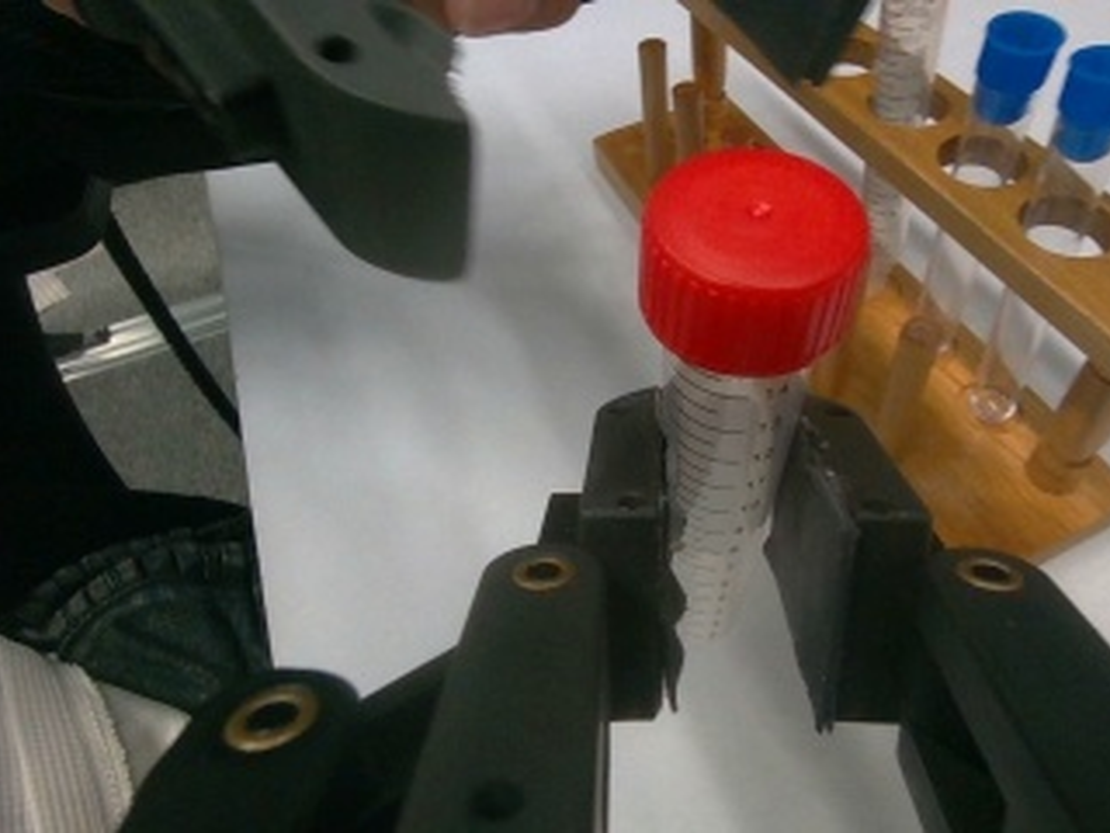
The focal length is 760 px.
If a hand at the photo's centre reaches for the red cap at pixel (754, 251), does it go left or right?
Answer: Right.
If x were measured leftward from the right edge, which of the red cap at pixel (754, 251) and the image centre would have the higher x, the object or the centre?
Answer: The centre.
Suppose the wooden rack at pixel (1018, 487) and a cup placed at the exact middle of the image trade positions. Which way does the cup travel, left or right?
Answer: Right.
